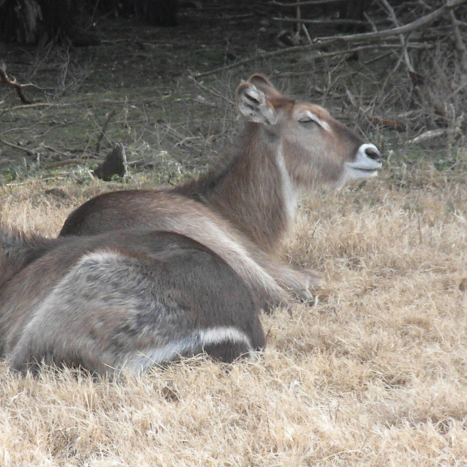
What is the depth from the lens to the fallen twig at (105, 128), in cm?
1940.0
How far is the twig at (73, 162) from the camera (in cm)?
1890.0
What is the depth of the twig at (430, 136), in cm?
1990.0
